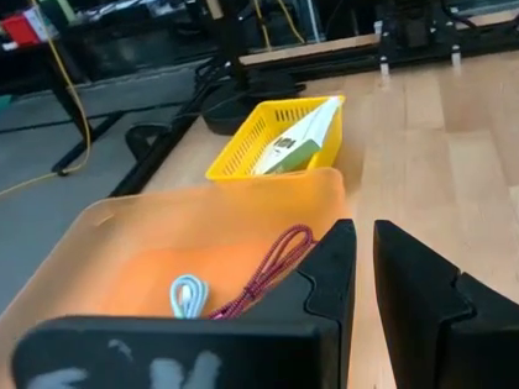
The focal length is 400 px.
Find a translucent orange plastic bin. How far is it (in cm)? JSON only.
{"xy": [202, 230], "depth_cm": 39.1}
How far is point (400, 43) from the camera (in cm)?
63.1
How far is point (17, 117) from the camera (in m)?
3.77
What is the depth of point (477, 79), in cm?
54.5
